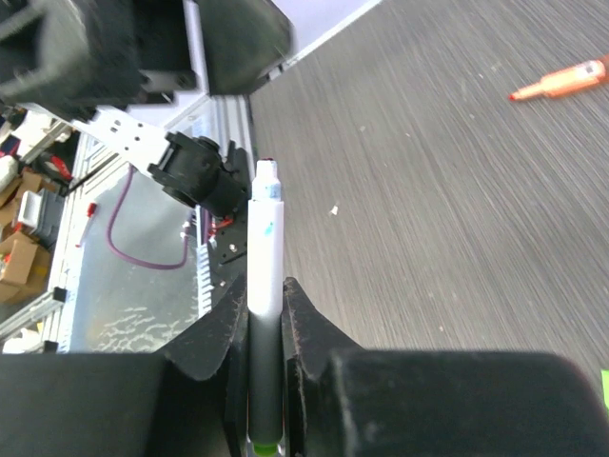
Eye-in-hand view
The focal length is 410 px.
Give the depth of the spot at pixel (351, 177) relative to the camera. 21.1 inches
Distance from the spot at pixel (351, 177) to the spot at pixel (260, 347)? 17.6 inches
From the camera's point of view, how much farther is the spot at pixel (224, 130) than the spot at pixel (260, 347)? 25.1 inches
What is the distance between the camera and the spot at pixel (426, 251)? 17.3 inches
